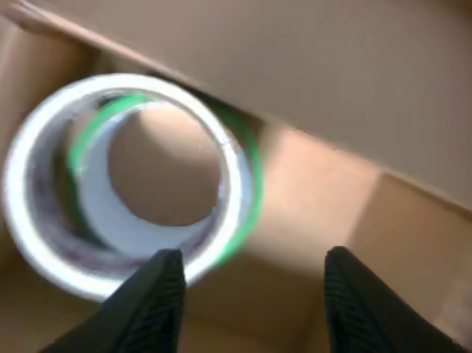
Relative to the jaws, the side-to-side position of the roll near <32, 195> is 9 centimeters left.
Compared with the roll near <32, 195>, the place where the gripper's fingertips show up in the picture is lower.
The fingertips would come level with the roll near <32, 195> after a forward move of 6 centimeters.
